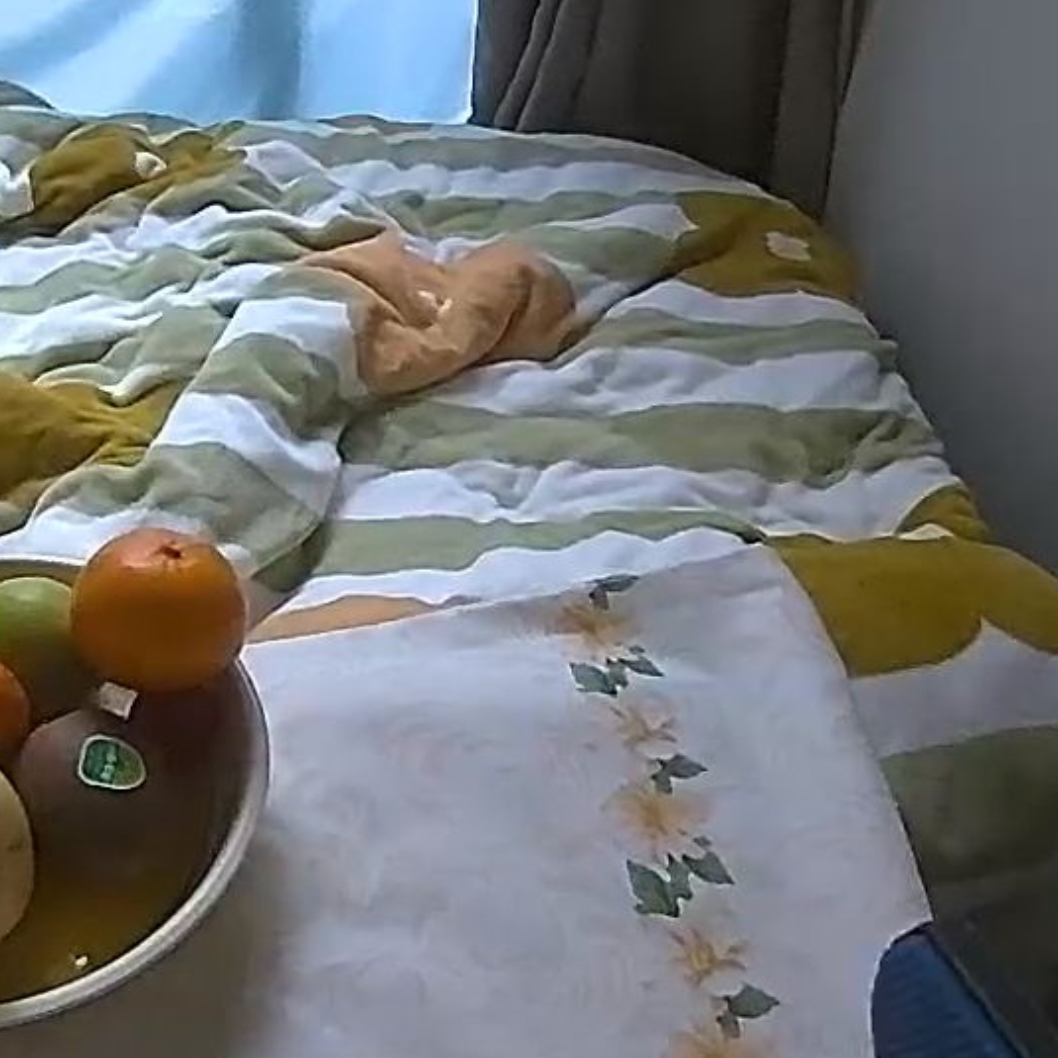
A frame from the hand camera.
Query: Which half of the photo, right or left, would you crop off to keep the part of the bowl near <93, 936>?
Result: Right.
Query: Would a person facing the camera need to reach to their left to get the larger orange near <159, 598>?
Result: No.
